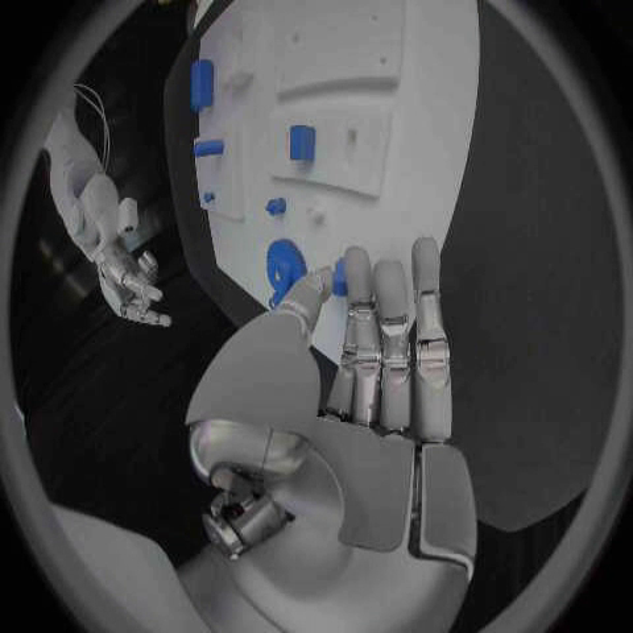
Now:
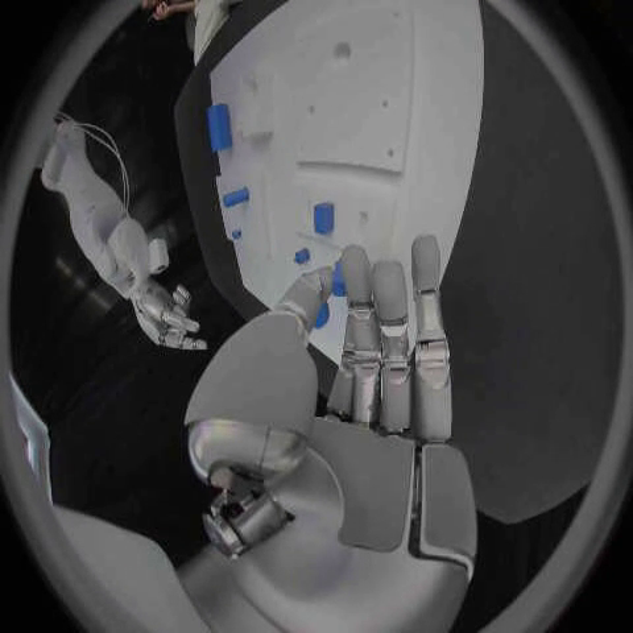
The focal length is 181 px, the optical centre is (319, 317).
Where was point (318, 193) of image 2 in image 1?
[298, 117]
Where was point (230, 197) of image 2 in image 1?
[203, 146]
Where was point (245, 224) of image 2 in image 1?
[220, 186]
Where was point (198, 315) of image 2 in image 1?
[177, 309]
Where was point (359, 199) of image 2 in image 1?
[346, 115]
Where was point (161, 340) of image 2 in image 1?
[123, 312]
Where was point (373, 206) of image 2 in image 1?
[364, 119]
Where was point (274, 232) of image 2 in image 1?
[248, 186]
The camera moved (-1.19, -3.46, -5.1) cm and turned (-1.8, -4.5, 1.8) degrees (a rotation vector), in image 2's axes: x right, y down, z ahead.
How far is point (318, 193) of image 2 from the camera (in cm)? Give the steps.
Same point in image 1: (298, 117)
Lens distortion: too large to triangulate
Estimated depth ≈ 16.1 cm
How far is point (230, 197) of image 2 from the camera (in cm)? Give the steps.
Same point in image 1: (203, 146)
Lens distortion: too large to triangulate
Estimated depth ≈ 20.1 cm
